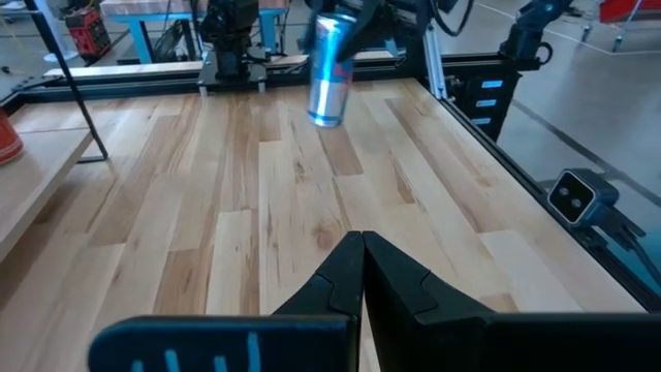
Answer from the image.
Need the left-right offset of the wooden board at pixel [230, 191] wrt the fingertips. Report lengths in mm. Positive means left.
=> +132
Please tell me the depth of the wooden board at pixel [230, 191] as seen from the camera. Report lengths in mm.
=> 398
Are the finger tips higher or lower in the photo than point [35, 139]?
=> lower
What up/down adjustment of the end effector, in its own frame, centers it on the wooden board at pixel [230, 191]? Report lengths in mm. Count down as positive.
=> +83
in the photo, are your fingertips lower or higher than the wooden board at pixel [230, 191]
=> lower
